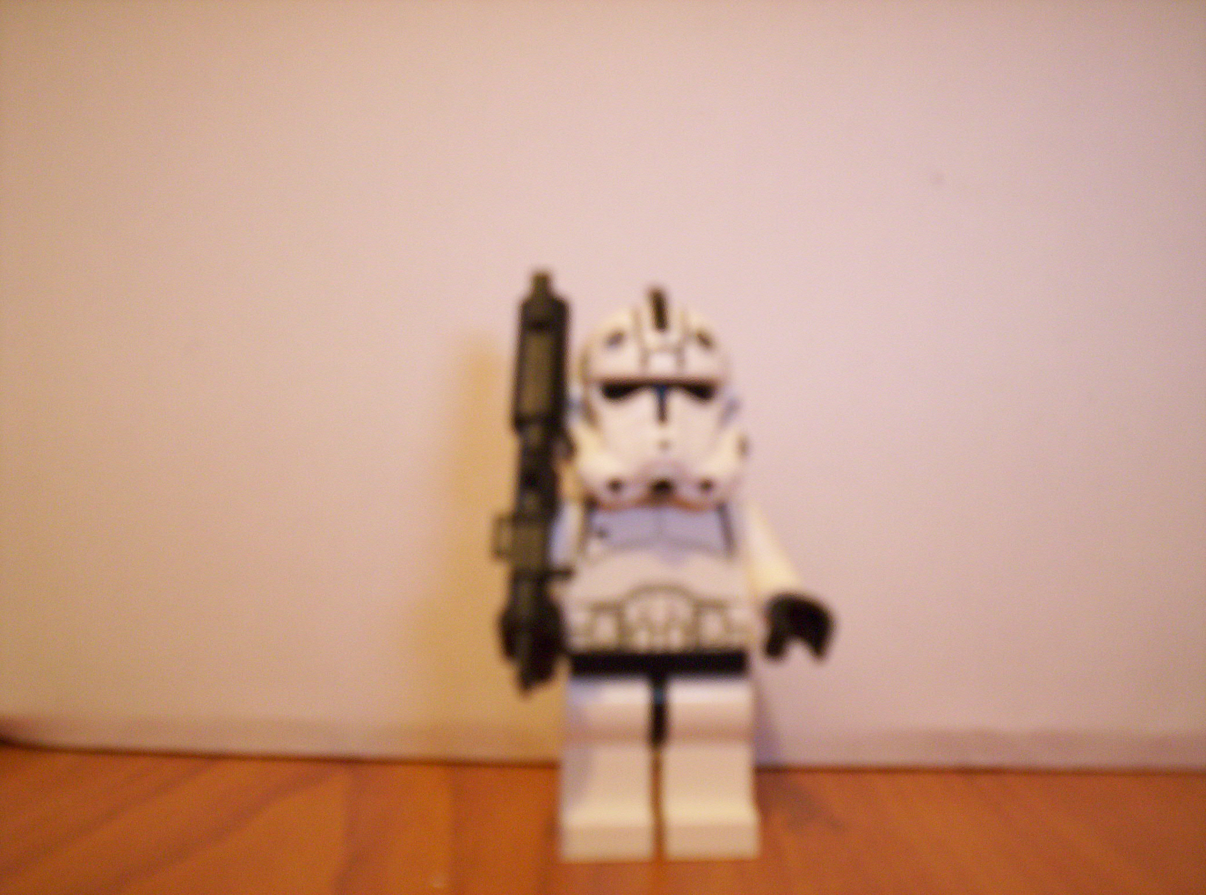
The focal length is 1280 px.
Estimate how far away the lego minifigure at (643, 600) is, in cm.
10.5
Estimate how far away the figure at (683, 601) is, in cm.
10.5
